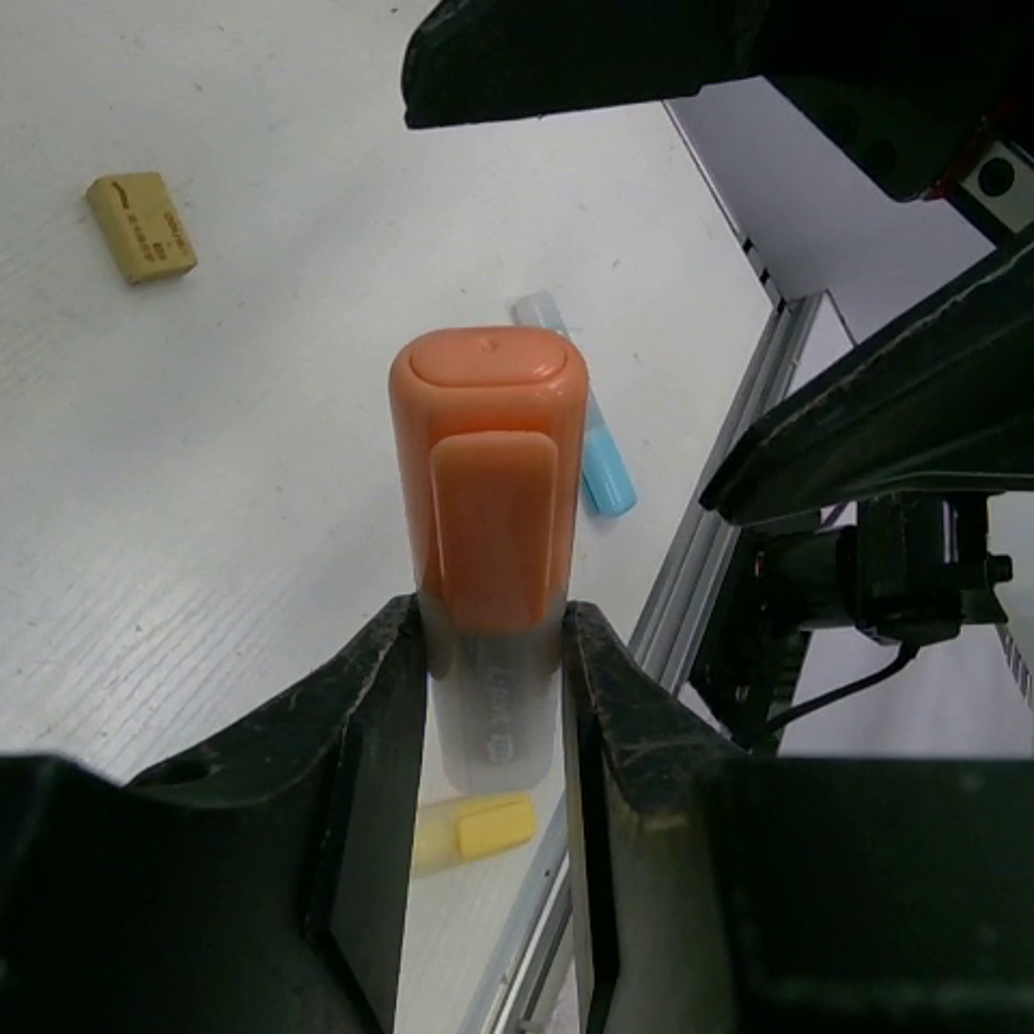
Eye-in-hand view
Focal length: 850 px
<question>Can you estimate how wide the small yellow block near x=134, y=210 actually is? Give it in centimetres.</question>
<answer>My estimate is 2.4 centimetres.</answer>
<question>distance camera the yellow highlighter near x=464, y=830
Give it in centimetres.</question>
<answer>About 32.3 centimetres from the camera.</answer>
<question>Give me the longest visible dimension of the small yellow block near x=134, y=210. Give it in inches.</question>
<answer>About 1.4 inches.</answer>
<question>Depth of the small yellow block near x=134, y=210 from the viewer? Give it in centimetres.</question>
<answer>Its depth is about 27.1 centimetres.</answer>
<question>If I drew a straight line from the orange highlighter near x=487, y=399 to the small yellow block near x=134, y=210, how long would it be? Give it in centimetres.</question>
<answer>About 23.2 centimetres apart.</answer>
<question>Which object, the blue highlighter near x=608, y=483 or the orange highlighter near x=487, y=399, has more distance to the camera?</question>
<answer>the blue highlighter</answer>
